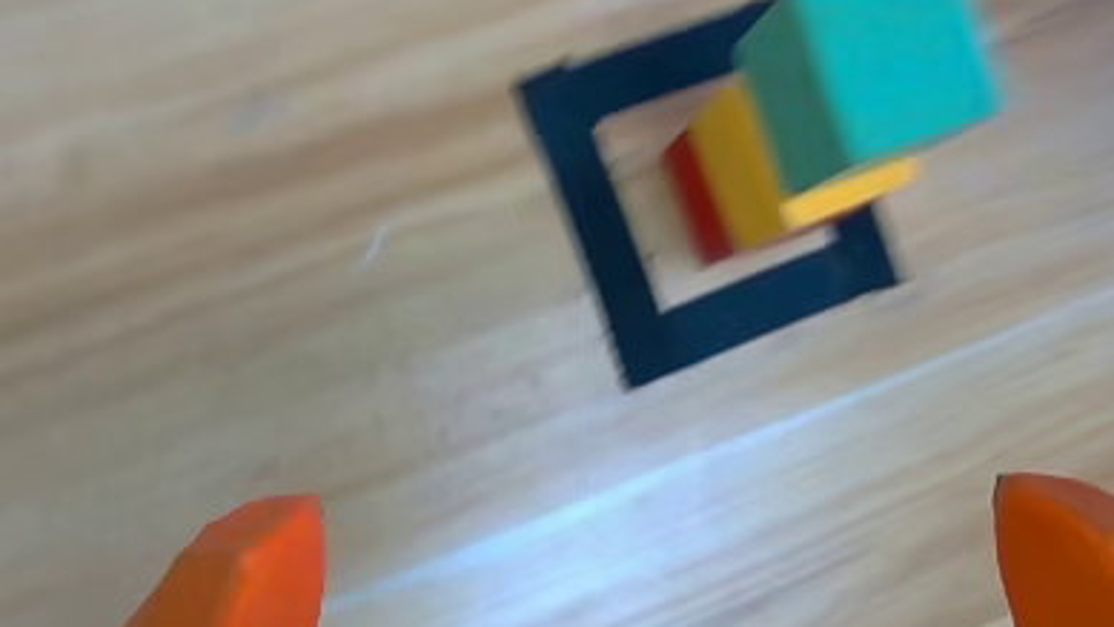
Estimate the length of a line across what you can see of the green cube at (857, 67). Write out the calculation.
Actual size ~ 5.2 cm
Edges: (758, 104), (978, 23)
Apparent size = sqrt((978 - 758)**2 + (104 - 23)**2) = 234 px
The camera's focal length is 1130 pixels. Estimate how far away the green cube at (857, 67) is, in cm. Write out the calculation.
Distance = focal length * actual size / apparent size = 1130 * 5.2 / 234 = 25.1 cm
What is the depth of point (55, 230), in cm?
32.6
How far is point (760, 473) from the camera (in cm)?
36.8
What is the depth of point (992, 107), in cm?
25.2
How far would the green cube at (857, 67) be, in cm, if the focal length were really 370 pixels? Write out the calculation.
Distance = focal length * actual size / apparent size = 370 * 5.2 / 234 = 8.2 cm
